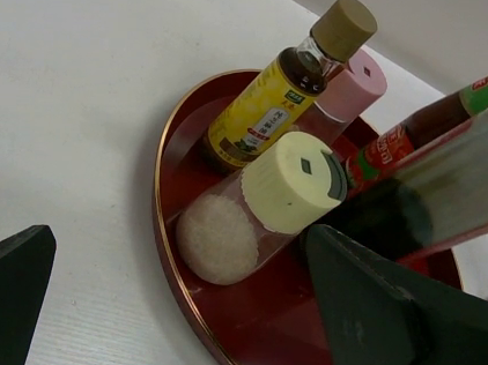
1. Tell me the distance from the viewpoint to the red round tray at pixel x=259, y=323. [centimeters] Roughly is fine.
About 30 centimeters.
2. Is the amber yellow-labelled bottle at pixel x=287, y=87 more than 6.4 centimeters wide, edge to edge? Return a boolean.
False
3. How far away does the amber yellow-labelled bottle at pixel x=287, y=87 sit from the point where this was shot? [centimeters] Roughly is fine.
About 28 centimeters.
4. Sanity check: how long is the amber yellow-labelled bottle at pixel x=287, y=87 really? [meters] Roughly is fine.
About 0.15 meters.
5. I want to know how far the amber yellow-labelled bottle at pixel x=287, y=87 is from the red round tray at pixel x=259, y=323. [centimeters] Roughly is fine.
About 16 centimeters.
